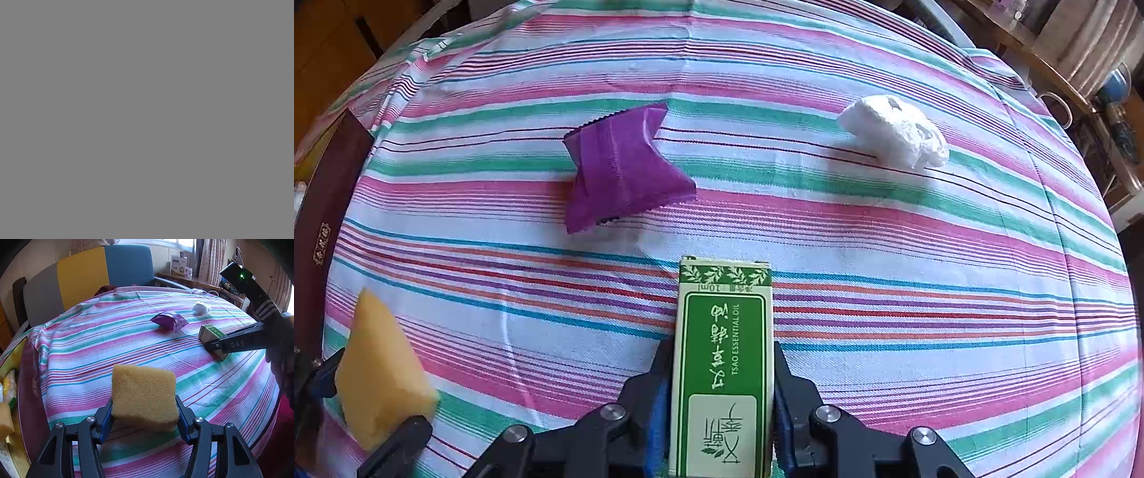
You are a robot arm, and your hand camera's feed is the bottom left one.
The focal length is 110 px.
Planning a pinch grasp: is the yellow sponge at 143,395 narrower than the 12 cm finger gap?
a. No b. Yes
b
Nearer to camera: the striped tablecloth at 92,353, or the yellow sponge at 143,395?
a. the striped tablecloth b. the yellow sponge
b
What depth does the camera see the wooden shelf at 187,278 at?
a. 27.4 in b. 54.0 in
a
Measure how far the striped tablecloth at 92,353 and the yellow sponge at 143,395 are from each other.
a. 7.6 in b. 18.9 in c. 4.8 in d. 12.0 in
c
